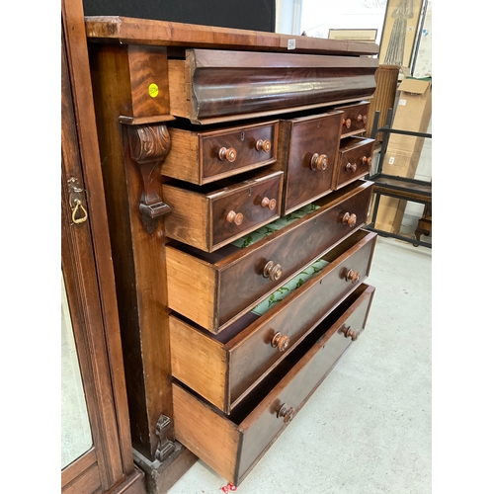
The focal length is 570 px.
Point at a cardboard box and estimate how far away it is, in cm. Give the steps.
Pixel: (404, 147)
Endpoints: (386, 230), (420, 80)
Apparent size = sqrt((420 - 386)^2 + (230 - 80)^2) = 154 px
Actual size ≈ 106.7 cm
Distance = focal length * actual size / apparent size = 570 * 106.7 / 154 = 394.9 cm
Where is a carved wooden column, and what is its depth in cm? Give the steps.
Pixel: (149, 287)
Endpoints: (143, 126), (152, 458)
Apparent size = sqrt((152 - 143)^2 + (458 - 126)^2) = 332 px
Actual size ≈ 90.0 cm
Distance = focal length * actual size / apparent size = 570 * 90.0 / 332 = 154.5 cm
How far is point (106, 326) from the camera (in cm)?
153.4
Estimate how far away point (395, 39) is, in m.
3.909
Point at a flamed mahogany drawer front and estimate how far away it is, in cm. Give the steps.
Pixel: (253, 262)
Endpoints: (170, 307), (370, 201)
Apparent size = sqrt((370 - 170)^2 + (307 - 201)^2) = 226 px
Actual size ≈ 65.0 cm
Distance = focal length * actual size / apparent size = 570 * 65.0 / 226 = 163.9 cm
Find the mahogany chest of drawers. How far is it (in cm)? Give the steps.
Pixel: (232, 227)
Endpoints: (232, 30), (232, 480)
Apparent size = 480 - 30 = 450 px
Actual size ≈ 128.3 cm
Distance = focal length * actual size / apparent size = 570 * 128.3 / 450 = 162.5 cm
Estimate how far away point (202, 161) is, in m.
1.381
